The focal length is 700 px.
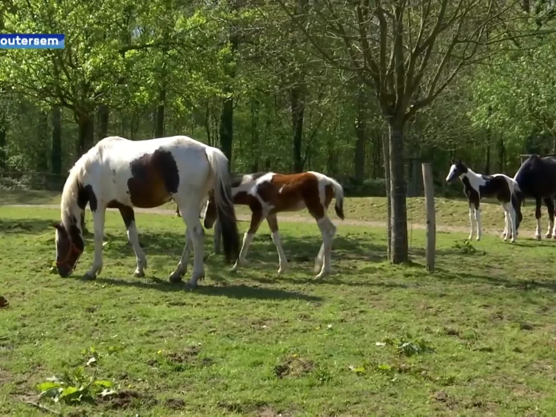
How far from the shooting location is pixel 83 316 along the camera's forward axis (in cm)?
736

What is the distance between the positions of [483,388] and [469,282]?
524 cm

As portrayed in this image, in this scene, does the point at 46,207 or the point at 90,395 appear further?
the point at 46,207

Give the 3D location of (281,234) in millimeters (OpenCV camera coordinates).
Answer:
(79, 624, 16942)

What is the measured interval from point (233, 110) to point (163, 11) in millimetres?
25079

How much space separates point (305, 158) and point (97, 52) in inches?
1192

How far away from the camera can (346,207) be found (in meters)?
26.9

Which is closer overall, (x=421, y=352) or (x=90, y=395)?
(x=90, y=395)

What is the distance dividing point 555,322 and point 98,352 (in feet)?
16.2

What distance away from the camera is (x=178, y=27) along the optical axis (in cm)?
1728

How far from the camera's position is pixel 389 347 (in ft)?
20.8

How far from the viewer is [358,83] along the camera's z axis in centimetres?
1668

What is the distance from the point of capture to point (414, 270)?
11262 mm

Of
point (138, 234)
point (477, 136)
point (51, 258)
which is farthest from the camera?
point (477, 136)

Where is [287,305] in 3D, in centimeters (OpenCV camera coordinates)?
(11, 114, 820)

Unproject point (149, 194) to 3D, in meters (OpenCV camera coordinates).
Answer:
(-1.79, -0.20, 9.68)

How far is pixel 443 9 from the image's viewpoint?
35.7ft

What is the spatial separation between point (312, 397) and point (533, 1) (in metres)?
13.9

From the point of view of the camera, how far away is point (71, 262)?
1001 cm

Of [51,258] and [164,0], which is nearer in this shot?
[51,258]

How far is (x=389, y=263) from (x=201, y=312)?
16.9ft

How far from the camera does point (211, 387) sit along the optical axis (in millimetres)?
5152

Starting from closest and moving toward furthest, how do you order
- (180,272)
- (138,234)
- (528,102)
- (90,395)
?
(90,395), (180,272), (138,234), (528,102)
